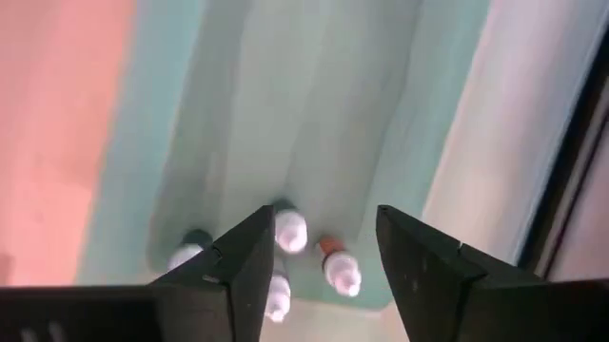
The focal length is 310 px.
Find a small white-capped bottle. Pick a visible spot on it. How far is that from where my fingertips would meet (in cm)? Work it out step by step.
Where the fingertips would meet: at (334, 223), depth ≈ 10.9 cm
Small white-capped bottle: at (339, 265), depth ≈ 17.1 cm
Forward = object depth - fingertip depth = 17.1 - 10.9 = 6.2 cm
Right of the fingertips ≈ 0.9 cm
Down from the fingertips ≈ 3.4 cm
Straight-line distance = √(forward² + right² + down²) = √(6.2² + 0.9² + 3.4²) = 7.1 cm
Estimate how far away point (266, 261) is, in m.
0.09
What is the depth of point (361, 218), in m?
0.20
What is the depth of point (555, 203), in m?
0.22
